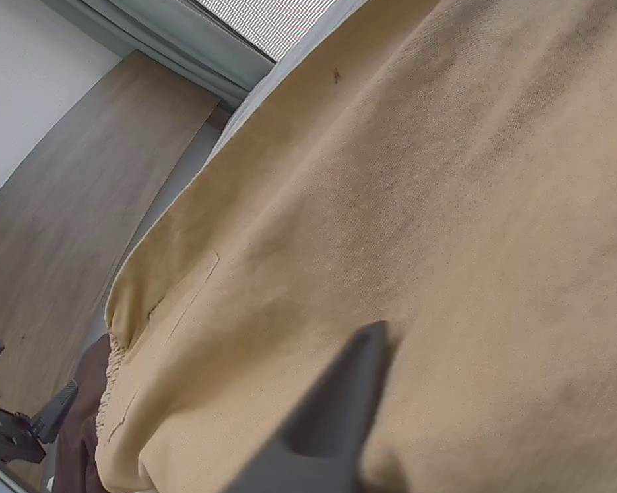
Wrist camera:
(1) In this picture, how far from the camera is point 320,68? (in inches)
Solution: 7.1 in
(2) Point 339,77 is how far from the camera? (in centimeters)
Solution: 17.4 cm
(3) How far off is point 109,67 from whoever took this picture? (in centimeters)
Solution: 115.1 cm
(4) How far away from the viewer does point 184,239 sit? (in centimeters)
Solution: 26.3 cm
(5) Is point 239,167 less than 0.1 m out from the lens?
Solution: no
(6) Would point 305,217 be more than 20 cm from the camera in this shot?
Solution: no
